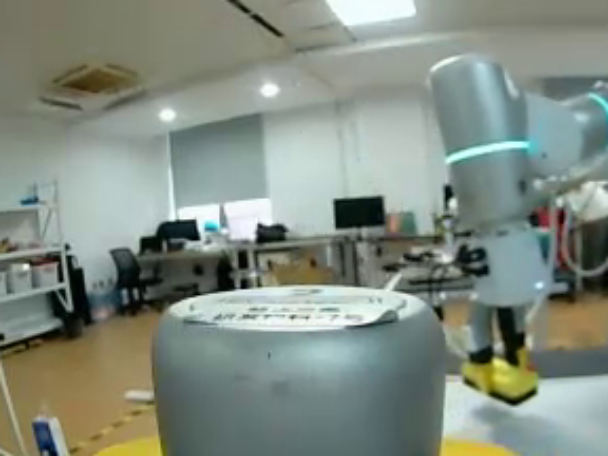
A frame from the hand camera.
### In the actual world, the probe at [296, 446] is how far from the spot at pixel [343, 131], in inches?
210.7 in

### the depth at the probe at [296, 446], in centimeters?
5.9 cm

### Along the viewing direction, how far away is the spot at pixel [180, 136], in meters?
5.890 m

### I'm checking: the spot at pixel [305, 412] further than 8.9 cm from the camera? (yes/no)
No

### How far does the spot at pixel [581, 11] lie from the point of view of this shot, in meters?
2.990 m

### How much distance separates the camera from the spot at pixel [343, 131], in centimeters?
525.9 cm

